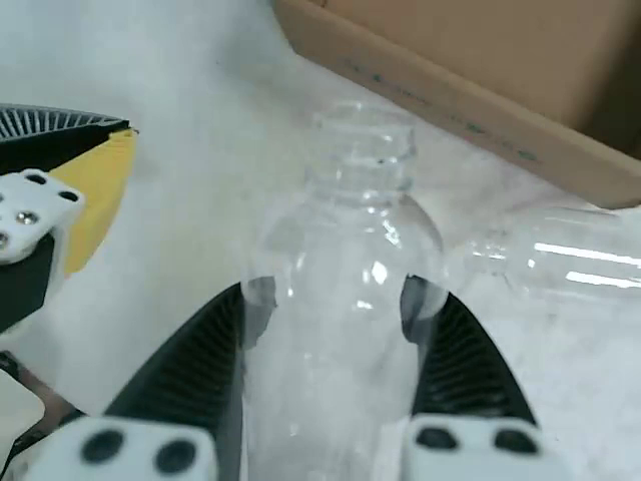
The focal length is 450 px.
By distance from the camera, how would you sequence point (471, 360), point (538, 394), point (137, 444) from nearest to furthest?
point (137, 444) → point (471, 360) → point (538, 394)

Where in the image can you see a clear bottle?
(346, 252)

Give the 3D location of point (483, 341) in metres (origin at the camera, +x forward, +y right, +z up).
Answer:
(0.105, 0.036, -0.023)

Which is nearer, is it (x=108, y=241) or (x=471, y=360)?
(x=471, y=360)

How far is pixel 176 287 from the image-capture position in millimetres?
219

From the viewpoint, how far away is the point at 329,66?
0.21m

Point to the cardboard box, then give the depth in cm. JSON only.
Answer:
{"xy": [451, 60], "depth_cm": 21.2}

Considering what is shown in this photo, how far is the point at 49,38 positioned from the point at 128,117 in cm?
6.2

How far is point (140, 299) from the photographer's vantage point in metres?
0.22

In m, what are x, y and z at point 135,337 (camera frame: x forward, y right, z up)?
(0.219, -0.093, -0.047)

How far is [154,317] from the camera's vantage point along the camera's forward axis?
219mm

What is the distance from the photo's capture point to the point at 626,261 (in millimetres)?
199

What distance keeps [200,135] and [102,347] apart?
0.11 m

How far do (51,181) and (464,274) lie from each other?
16.5 cm

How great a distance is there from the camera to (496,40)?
21.1 cm

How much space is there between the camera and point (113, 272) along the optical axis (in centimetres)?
22.2

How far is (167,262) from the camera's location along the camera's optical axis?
22.0cm

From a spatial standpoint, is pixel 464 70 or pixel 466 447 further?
pixel 464 70

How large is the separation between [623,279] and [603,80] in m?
0.09
